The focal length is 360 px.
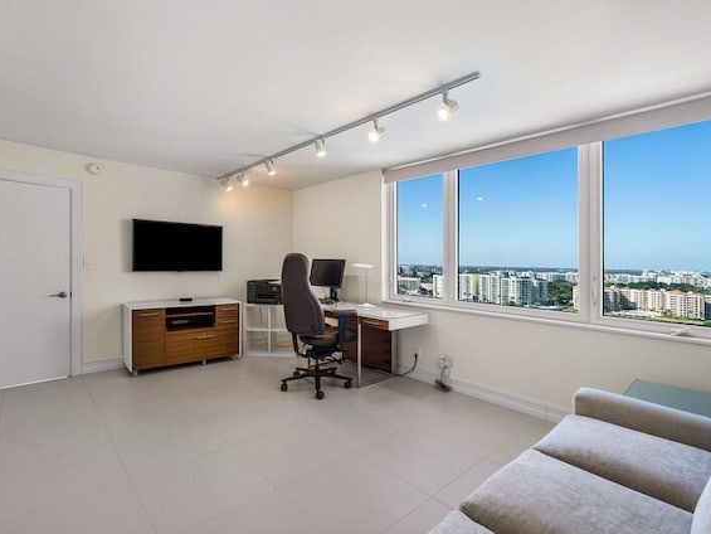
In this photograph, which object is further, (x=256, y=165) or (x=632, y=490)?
(x=256, y=165)

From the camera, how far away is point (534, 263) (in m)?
3.33

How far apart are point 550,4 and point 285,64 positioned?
1.33 meters

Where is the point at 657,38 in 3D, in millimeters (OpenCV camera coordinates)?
(1474, -1119, 1844)

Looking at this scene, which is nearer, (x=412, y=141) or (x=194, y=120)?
(x=194, y=120)

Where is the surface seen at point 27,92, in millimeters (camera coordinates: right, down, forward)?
(-2216, -1174, 2327)

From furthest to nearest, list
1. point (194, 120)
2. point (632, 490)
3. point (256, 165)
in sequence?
point (256, 165) → point (194, 120) → point (632, 490)

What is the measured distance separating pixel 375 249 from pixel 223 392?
2.31m

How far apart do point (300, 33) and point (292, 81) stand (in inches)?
18.9

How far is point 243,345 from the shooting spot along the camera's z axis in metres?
4.80

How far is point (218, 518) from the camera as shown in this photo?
1747mm

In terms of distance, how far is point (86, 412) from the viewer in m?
2.87

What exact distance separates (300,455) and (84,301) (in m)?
3.09

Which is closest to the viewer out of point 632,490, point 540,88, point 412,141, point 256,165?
point 632,490

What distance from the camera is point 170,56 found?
6.38 feet

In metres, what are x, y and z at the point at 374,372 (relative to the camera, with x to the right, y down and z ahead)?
(0.21, 1.22, 4.20)

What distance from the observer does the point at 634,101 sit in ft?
8.27

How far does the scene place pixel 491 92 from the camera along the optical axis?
94.9 inches

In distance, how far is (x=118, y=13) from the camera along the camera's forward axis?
5.26 ft

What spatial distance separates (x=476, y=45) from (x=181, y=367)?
4.22 m

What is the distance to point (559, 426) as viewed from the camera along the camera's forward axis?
1879 millimetres

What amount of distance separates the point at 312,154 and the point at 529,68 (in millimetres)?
2195

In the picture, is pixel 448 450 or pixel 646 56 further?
pixel 448 450
